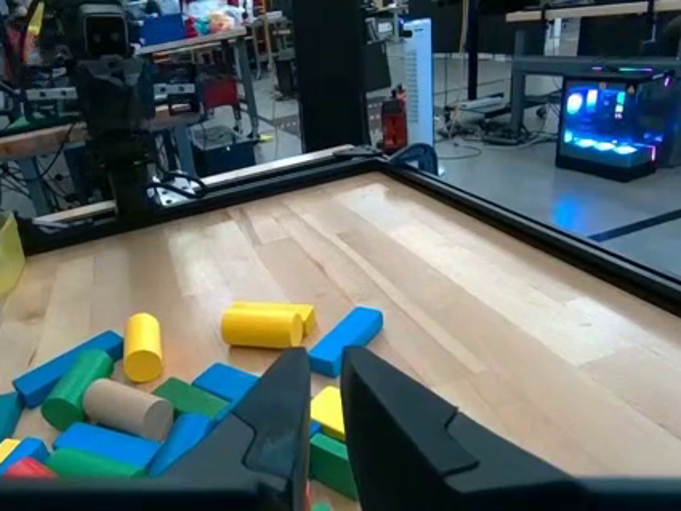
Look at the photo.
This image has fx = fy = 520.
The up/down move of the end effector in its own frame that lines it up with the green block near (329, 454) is 12.4 centimetres down.
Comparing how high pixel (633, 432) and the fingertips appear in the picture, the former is lower.
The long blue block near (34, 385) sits 35.5 centimetres from the gripper's fingertips.
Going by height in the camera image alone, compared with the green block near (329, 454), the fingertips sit higher.
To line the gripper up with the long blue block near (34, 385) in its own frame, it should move 19.3 centimetres to the left and 15.5 centimetres down.
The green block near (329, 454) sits 18.4 centimetres from the gripper's fingertips.
